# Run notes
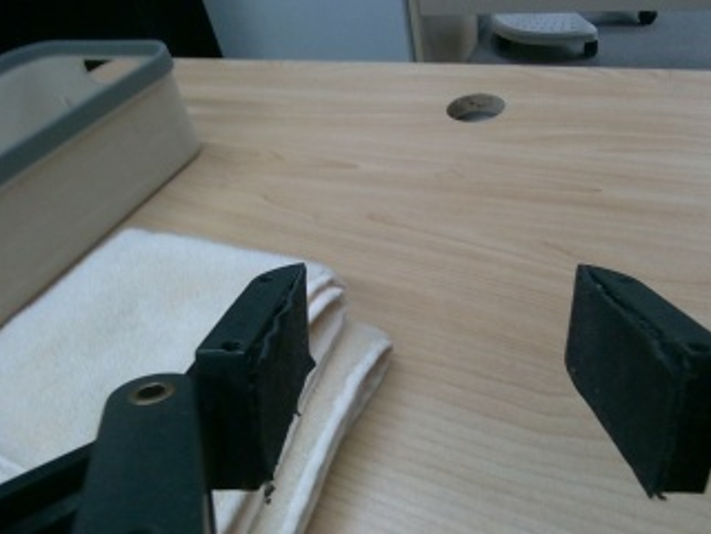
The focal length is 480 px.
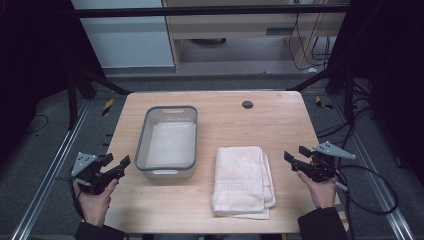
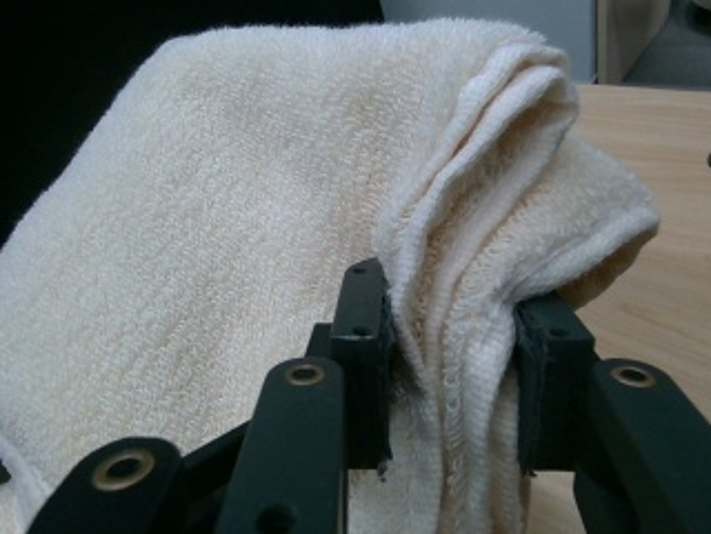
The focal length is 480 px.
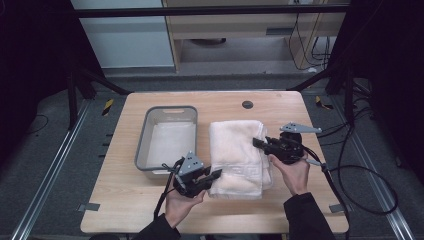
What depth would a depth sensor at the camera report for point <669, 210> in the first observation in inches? The camera is separated from point <669, 210> in the first observation by 10.6 in.
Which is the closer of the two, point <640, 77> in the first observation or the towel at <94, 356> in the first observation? Looking at point <640, 77> in the first observation and the towel at <94, 356> in the first observation, the camera sits closer to the towel at <94, 356> in the first observation.
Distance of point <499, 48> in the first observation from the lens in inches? Looking through the camera, point <499, 48> in the first observation is about 71.7 in away.
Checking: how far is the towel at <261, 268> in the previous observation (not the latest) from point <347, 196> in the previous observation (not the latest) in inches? From the towel at <261, 268> in the previous observation (not the latest) to point <347, 196> in the previous observation (not the latest) it is 0.9 in.
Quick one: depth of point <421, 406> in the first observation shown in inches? The camera's distance to point <421, 406> in the first observation shown comes out to 8.6 in.
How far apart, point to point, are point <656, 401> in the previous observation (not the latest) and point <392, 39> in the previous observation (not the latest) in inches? A straight line from point <656, 401> in the previous observation (not the latest) to point <392, 39> in the previous observation (not the latest) would be 2.9 in long.
